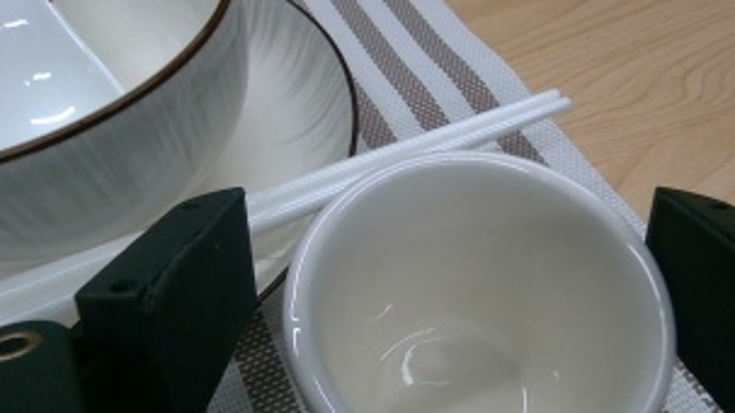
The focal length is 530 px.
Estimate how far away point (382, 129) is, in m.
0.201
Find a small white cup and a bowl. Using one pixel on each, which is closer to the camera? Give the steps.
Small white cup: at (481, 368), depth ≈ 12.4 cm
Bowl: at (23, 202), depth ≈ 10.1 cm
Comparison: 10.1 < 12.4
Answer: bowl
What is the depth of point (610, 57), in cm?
23.2
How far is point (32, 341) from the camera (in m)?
0.067
